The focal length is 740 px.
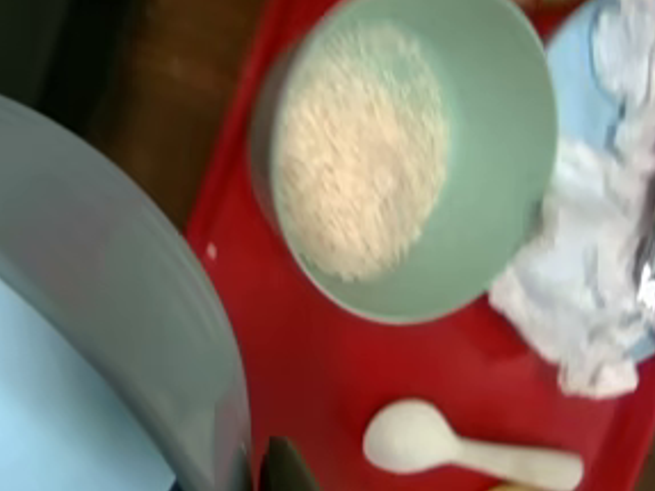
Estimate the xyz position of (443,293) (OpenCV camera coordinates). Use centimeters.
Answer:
(4.3, 1.8, 28.4)

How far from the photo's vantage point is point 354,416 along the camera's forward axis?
327mm

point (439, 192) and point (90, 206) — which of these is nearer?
point (90, 206)

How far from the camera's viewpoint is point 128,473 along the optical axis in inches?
5.06

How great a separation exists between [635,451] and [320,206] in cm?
25.7

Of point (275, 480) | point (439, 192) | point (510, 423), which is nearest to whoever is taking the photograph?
point (275, 480)

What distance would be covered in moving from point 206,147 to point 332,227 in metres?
0.055

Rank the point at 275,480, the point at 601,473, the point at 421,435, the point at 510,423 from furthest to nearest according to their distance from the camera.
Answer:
the point at 601,473
the point at 510,423
the point at 421,435
the point at 275,480

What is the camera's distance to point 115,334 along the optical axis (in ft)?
0.235

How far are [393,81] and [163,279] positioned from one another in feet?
0.675

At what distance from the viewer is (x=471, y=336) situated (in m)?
0.352

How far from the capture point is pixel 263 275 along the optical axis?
0.285 meters

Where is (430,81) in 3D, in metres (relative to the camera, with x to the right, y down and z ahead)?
(0.039, -0.064, 0.289)

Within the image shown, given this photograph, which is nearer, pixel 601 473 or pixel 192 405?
pixel 192 405

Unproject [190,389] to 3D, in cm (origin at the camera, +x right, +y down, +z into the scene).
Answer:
(-1.5, 1.6, 8.2)

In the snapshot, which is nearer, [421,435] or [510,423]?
[421,435]

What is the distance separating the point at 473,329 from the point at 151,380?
11.51 inches

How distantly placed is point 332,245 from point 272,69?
0.222 ft

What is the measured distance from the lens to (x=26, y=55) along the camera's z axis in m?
0.221

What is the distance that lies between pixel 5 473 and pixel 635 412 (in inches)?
14.55

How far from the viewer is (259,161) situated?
25.4 centimetres

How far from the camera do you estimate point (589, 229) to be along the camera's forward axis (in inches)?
13.56

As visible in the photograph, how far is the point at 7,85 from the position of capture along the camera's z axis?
0.220 metres
